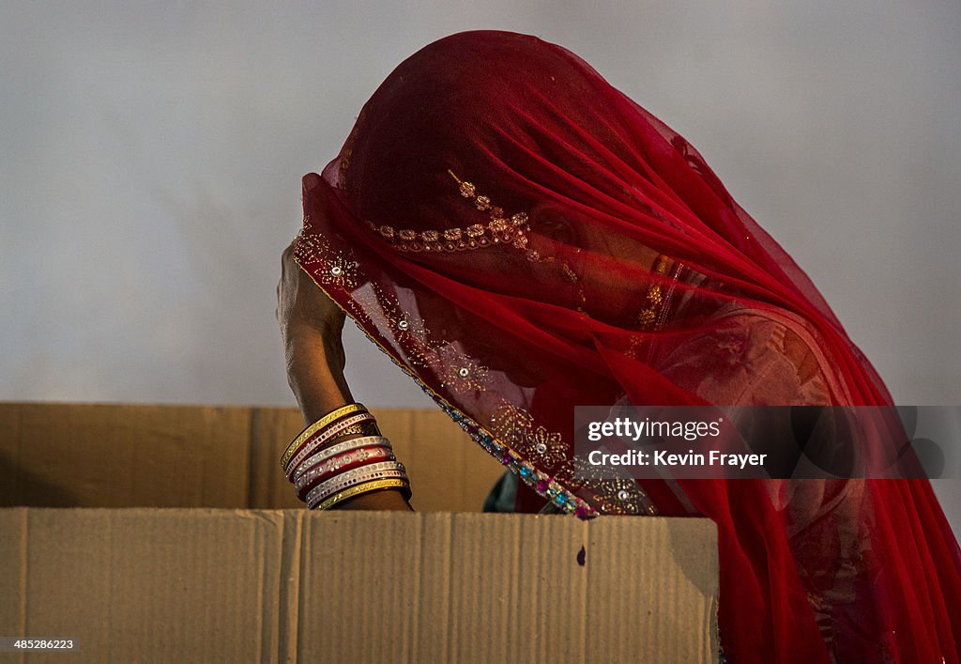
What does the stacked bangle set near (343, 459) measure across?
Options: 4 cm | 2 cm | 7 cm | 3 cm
7 cm
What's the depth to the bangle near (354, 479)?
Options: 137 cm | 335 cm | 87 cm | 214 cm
87 cm
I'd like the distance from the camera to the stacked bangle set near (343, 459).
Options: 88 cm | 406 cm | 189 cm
88 cm
